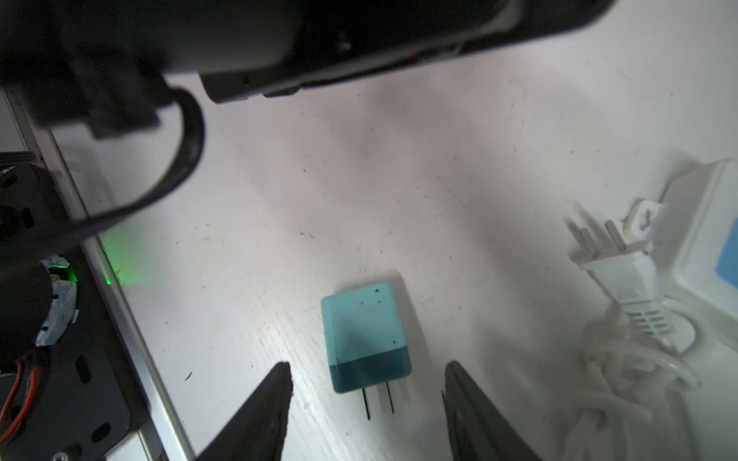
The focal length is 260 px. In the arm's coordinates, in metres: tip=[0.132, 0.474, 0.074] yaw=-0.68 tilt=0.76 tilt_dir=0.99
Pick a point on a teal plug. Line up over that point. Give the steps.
Teal plug: pixel (360, 324)
Going straight down, the gripper lands at: (371, 357)
Error right in the picture ≈ -0.006 m
Error up in the picture ≈ 0.014 m
Picture right, in the arm's axes = (cos(yaw), sin(yaw)) = (cos(-0.68), sin(-0.68)) = (0.778, -0.629)
Picture up, in the arm's axes = (-sin(yaw), cos(yaw)) = (0.629, 0.778)
Move = error right * picture right + error up * picture up = -0.006 * (0.778, -0.629) + 0.014 * (0.629, 0.778) = (0.004, 0.015) m
Goal = tip + move = (0.132, 0.474) + (0.004, 0.015) = (0.136, 0.489) m
Distance to move = sqrt(0.004^2 + 0.015^2) = 0.016 m
Lined up before the move (within 0.02 m)? 0.016 < 0.02, so yes
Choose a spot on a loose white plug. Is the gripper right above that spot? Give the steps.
Loose white plug: pixel (615, 255)
Going straight down, the gripper lands at: (371, 357)
Error right in the picture ≈ 0.130 m
Error up in the picture ≈ 0.046 m
Picture right, in the arm's axes = (cos(yaw), sin(yaw)) = (cos(-0.68), sin(-0.68)) = (0.778, -0.629)
Picture up, in the arm's axes = (-sin(yaw), cos(yaw)) = (0.629, 0.778)
Move = error right * picture right + error up * picture up = 0.130 * (0.778, -0.629) + 0.046 * (0.629, 0.778) = (0.130, -0.046) m
Goal = tip + move = (0.132, 0.474) + (0.130, -0.046) = (0.262, 0.428) m
Distance to move = sqrt(0.130^2 + (-0.046)^2) = 0.138 m
Lined up (within 0.02 m)? 0.138 >= 0.02, so no
